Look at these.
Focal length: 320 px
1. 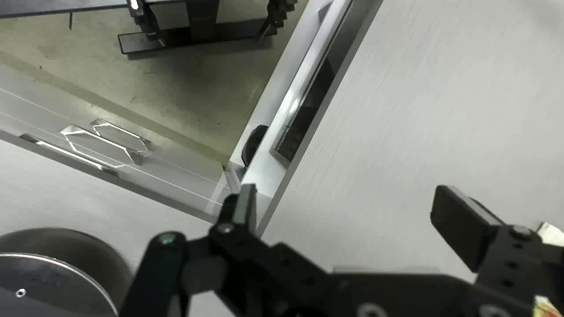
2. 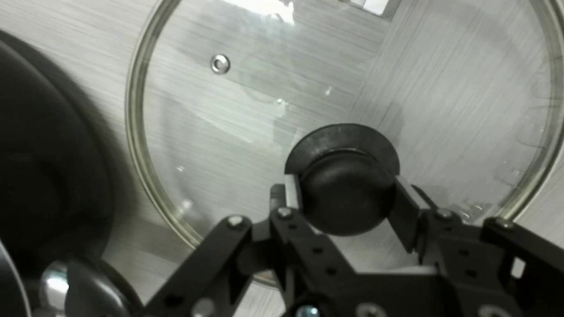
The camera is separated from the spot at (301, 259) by 9.4 cm.
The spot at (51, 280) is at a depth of 18.1 cm.
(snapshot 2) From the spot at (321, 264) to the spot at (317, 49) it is 14.4 cm.
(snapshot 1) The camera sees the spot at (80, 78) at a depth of 121.8 cm.
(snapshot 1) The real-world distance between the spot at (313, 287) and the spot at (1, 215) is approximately 55.7 cm.
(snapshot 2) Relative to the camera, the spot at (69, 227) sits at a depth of 20.6 cm.
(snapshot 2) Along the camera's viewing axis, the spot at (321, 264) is 9.1 cm out.
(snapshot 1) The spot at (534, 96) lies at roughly 58.3 cm from the camera.
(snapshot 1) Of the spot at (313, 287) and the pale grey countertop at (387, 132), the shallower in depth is the spot at (313, 287).
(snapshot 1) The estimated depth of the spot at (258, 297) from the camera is 9.6 cm.
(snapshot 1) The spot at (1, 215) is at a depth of 45.9 cm.
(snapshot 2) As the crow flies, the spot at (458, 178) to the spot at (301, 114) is 11.7 cm.
